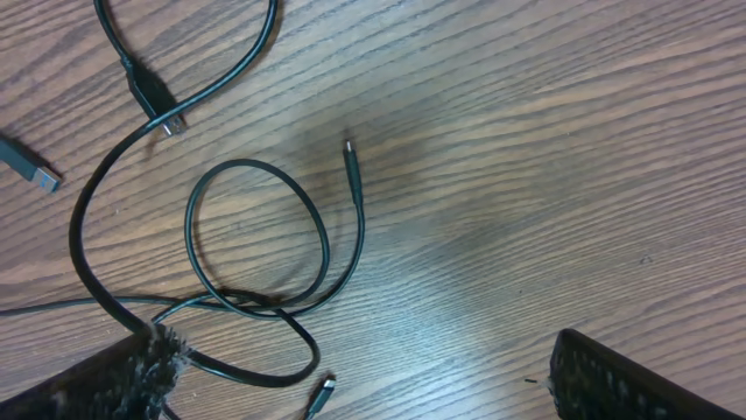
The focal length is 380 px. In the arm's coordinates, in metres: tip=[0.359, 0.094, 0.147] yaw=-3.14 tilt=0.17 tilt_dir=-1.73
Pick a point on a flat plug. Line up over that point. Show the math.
Flat plug: at (33, 173)
Going straight down, the gripper lands at: (364, 200)
Gap right in the picture ≈ -0.206 m
Gap up in the picture ≈ 0.017 m
Picture right, in the arm's axes = (cos(yaw), sin(yaw)) = (cos(-3.14), sin(-3.14)) = (-1.000, -0.002)
Picture up, in the arm's axes = (-sin(yaw), cos(yaw)) = (0.002, -1.000)
Move = gap right × picture right + gap up × picture up = -0.206 × (-1.000, -0.002) + 0.017 × (0.002, -1.000) = (0.206, -0.017) m
Goal = tip + move = (0.359, 0.094) + (0.206, -0.017) = (0.565, 0.077) m
Length of the move = √(0.206² + (-0.017)²) = 0.207 m
Lined up to begin with (within 0.02 m)? 0.207 ≥ 0.02, so no
